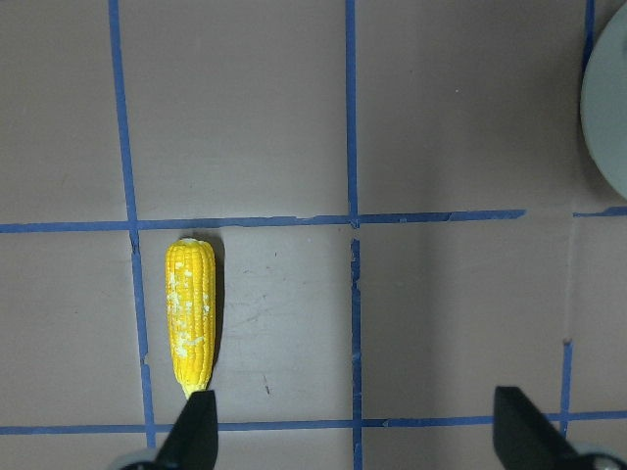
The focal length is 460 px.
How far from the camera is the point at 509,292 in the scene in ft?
1.50

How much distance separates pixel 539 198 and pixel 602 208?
2.51 inches

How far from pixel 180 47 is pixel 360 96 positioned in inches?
6.76

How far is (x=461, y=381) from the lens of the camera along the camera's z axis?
18.66 inches

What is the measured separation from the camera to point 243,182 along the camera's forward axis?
0.44m

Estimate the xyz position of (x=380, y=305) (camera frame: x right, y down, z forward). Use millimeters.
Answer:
(59, 73, 461)

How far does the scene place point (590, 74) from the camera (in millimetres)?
416

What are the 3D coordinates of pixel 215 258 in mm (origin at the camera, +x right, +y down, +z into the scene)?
(-105, 24, 453)

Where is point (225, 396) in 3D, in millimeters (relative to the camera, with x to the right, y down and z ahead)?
(-99, 168, 475)

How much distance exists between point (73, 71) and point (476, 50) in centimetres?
37.5

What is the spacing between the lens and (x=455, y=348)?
468mm

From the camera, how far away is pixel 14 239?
0.45 meters

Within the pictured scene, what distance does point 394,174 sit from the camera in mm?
441

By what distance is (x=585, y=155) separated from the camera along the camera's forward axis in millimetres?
439

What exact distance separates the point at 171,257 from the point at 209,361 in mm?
108

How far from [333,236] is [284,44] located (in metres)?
0.18

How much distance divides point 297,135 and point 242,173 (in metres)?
0.06

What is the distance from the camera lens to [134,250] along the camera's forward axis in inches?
17.78
